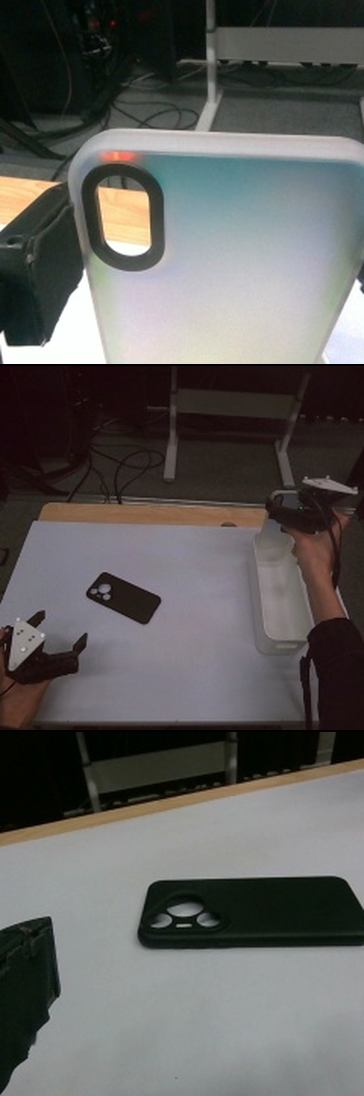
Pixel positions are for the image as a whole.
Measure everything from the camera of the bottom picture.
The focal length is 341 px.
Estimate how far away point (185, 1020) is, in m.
0.193
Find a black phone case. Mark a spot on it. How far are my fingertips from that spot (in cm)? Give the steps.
Where the fingertips would meet: at (221, 942), depth ~ 11.4 cm
Black phone case: at (255, 910), depth ~ 25.0 cm
Ahead = object depth - fingertip depth = 25.0 - 11.4 = 13.6 cm
Right of the fingertips ~ 3.7 cm
Down from the fingertips ~ -1.4 cm
Straight-line distance = sqrt(ahead**2 + right**2 + down**2) = sqrt(13.6**2 + 3.7**2 + (-1.4)**2) = 14.2 cm
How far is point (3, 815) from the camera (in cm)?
175.6
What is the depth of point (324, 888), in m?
0.268
